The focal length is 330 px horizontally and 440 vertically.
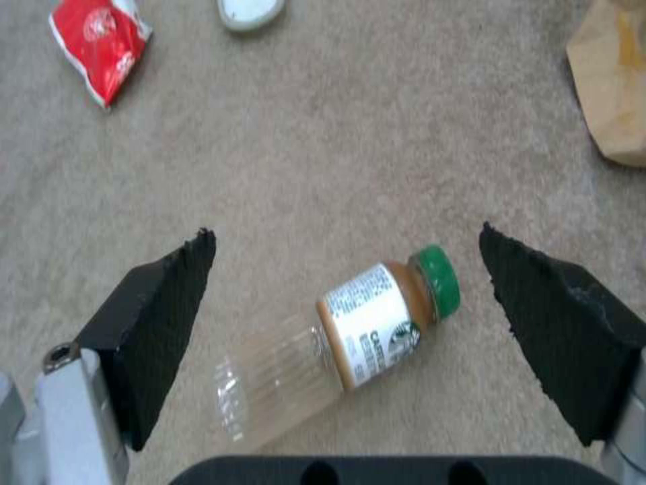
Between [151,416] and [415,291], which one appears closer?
[151,416]

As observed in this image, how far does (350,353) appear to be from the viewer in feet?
0.678

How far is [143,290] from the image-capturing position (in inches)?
3.40

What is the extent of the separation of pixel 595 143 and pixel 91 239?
18.74 inches

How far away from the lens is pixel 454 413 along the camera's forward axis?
0.228 m

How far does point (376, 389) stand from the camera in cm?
24.1

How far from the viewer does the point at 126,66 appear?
0.385 metres

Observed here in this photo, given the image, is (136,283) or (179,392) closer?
(136,283)

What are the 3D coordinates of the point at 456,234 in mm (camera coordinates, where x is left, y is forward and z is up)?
(-113, 278, 5)

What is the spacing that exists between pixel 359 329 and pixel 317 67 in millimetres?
253

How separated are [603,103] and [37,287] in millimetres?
537

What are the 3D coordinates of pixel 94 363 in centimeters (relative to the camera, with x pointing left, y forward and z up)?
(4.8, 6.8, -1.9)

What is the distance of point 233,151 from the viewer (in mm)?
342

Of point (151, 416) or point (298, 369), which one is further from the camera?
point (298, 369)

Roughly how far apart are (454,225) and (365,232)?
0.251 feet

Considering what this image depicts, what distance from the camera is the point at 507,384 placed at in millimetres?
230

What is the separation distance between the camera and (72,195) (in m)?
0.349
